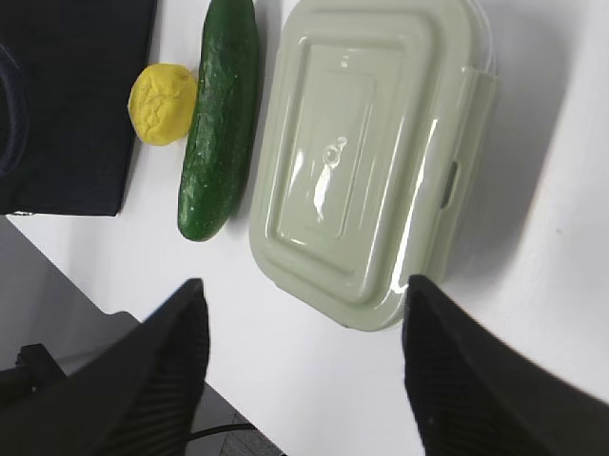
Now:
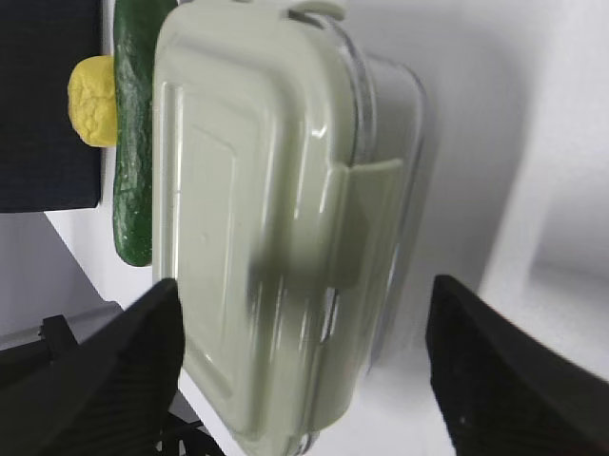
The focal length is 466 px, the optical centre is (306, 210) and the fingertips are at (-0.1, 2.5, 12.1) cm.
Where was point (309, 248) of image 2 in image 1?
[444, 133]
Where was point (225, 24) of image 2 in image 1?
out of view
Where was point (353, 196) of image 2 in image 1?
[477, 93]
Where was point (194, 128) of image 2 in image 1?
[330, 72]
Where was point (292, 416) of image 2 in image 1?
[417, 260]
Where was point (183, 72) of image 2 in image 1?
[324, 27]
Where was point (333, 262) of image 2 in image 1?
[459, 145]
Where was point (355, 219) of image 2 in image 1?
[474, 114]
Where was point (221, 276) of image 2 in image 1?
[347, 182]
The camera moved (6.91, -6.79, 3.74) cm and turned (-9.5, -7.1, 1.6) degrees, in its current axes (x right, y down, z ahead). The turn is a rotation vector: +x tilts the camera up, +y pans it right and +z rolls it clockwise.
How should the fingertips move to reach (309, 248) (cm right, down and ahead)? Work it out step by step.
In image 1: (444, 133)
Lens distortion: small
With the camera's turn undone = (444, 133) rotated by (9.5, 7.1, -1.6) degrees = (514, 40)
Disparity in y = 40 - 248 = -208 px
Pixels from centre = 40 - 210 = -170 px
Depth = (focal length · move down - pixels from centre · move ahead) / disparity = (466 · (-6.79) - (-170) · 3.74) / (-208) = (-3164.14 - (-635.8)) / (-208) = -2528.34 / (-208) = 12.2 cm
Right of the camera = (x - centre x) · depth / focal length = (309 - 306) · 12.2 / 466 = 0.1 cm
Down from the camera = (y - centre y) · depth / focal length = (248 - 210) · 12.2 / 466 = 1.0 cm
Offset = (right, down, depth) - fingertips = (0.1, 1.0, 12.2) - (-0.1, 2.5, 12.1) = (0.2, -1.5, 0.1) cm
Between the fingers? maybe
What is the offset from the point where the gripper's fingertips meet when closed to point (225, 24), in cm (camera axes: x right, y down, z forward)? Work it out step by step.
In image 1: out of view, so can't triangulate
Estimated depth ≈ 13.3 cm
Right of the camera = (x - centre x) · depth / focal length = (225 - 306) · 13.3 / 466 = -2.3 cm
Down from the camera = (y - centre y) · depth / focal length = (24 - 210) · 13.3 / 466 = -5.3 cm
Offset = (right, down, depth) - fingertips = (-2.3, -5.3, 13.3) - (-0.1, 2.5, 12.1) = (-2.2, -7.8, 1.2) cm
Between the fingers? no
